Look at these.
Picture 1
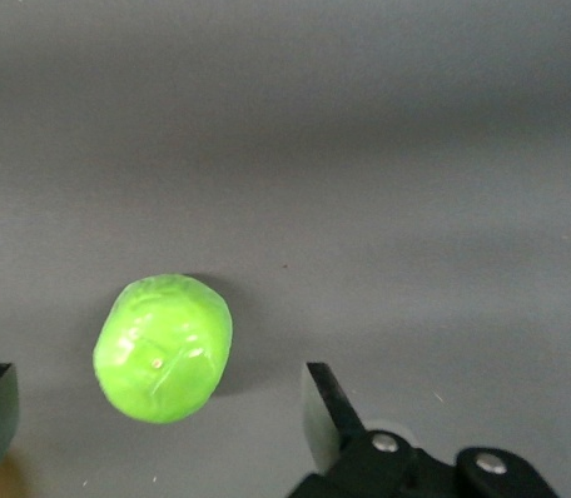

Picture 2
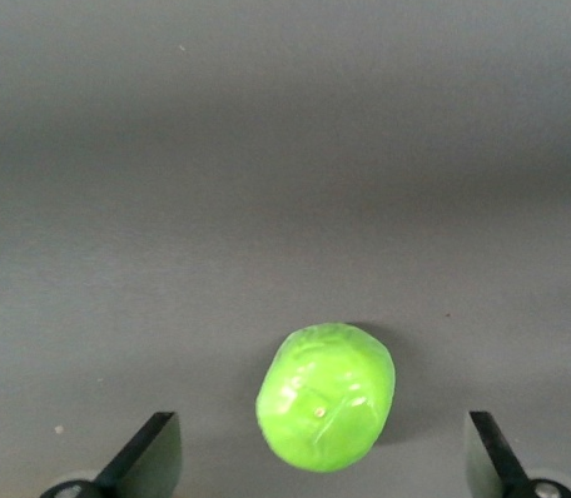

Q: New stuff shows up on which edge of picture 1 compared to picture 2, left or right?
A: right
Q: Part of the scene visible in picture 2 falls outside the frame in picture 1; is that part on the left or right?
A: left
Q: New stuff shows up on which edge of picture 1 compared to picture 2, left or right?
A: right
